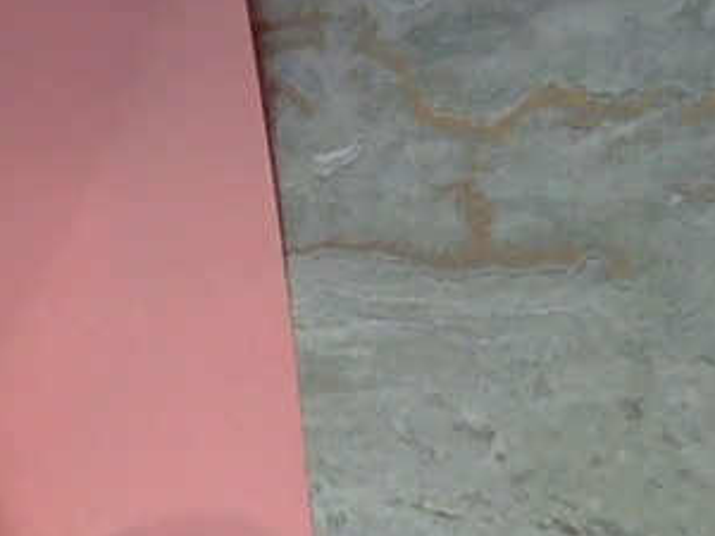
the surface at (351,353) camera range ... 12.2 centimetres
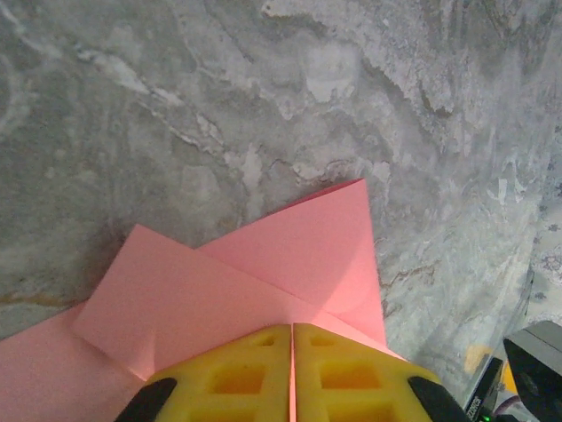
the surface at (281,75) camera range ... 7.9 centimetres
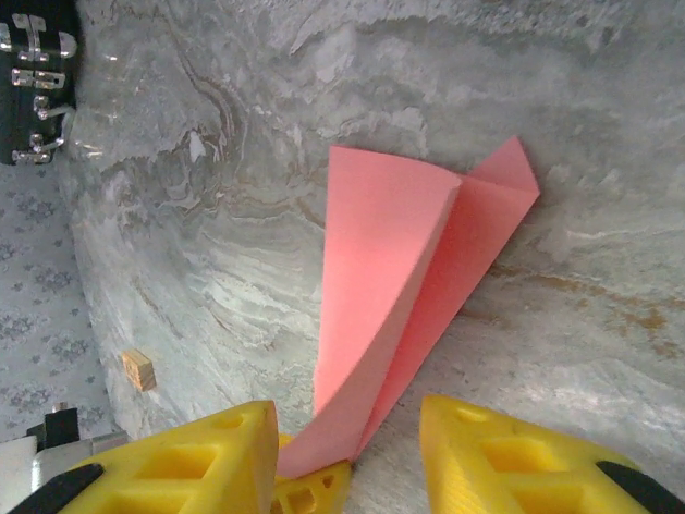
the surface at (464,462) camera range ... 6.4 centimetres
